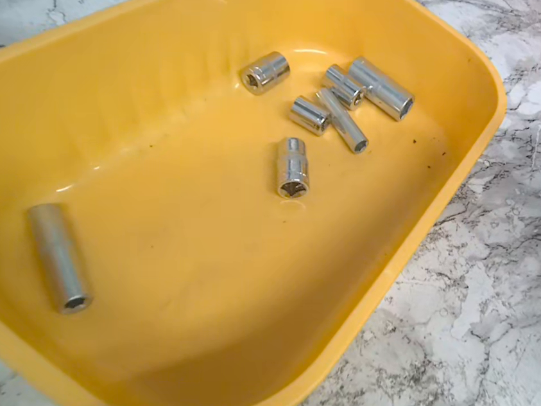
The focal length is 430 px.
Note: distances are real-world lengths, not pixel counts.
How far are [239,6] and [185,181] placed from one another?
94mm

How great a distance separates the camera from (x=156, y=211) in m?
0.228

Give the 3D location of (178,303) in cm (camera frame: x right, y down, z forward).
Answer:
(-3.5, 4.0, 20.6)

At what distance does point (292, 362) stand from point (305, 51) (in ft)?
0.612

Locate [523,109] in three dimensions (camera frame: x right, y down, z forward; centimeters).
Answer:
(19.0, -6.7, 28.8)

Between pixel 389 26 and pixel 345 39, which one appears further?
pixel 345 39

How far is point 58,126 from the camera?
0.713 feet

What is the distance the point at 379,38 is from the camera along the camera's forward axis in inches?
10.58

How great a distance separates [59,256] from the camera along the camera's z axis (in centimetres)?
20.7

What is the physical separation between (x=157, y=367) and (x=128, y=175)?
0.286 feet

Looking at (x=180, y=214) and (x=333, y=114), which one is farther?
(x=333, y=114)

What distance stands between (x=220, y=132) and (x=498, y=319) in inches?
6.97

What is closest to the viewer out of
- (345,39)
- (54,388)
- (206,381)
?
(54,388)

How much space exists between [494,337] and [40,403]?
0.189 meters

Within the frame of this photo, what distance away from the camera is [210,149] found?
0.248m

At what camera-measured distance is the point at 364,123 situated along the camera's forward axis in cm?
26.6

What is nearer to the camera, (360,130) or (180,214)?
(180,214)

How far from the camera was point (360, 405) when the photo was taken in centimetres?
18.6

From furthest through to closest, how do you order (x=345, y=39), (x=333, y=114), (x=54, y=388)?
1. (x=345, y=39)
2. (x=333, y=114)
3. (x=54, y=388)

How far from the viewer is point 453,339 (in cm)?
19.9

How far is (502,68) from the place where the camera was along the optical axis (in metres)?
0.309

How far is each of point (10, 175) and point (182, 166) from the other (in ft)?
0.206

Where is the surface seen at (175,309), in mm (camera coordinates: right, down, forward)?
(-35, 42, 205)
